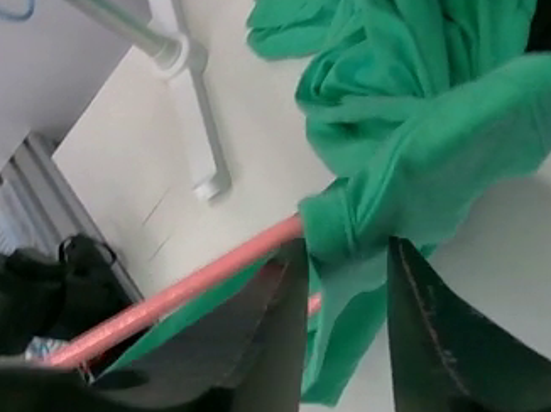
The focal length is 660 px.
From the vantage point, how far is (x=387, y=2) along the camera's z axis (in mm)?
461

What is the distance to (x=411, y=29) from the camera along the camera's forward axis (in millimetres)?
455

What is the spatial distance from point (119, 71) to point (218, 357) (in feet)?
2.540

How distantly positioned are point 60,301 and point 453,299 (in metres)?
0.547

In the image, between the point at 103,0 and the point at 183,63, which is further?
the point at 183,63

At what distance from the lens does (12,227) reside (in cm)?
83.9

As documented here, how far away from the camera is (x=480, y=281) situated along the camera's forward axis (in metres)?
0.459

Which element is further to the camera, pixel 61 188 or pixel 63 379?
pixel 61 188

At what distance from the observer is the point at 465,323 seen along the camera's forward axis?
94mm

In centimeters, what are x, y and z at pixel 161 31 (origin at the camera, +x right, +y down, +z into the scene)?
(-12.6, -19.6, 74.5)

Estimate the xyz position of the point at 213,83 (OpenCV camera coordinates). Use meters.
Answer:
(-0.064, -0.130, 0.703)

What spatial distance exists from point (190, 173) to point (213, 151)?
0.031m

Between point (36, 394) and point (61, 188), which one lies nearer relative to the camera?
point (36, 394)

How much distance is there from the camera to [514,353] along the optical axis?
0.271ft

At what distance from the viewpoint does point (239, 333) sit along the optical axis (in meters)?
0.094

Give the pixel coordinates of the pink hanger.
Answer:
(196, 279)

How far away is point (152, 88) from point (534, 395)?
733mm

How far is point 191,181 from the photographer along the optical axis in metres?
0.641
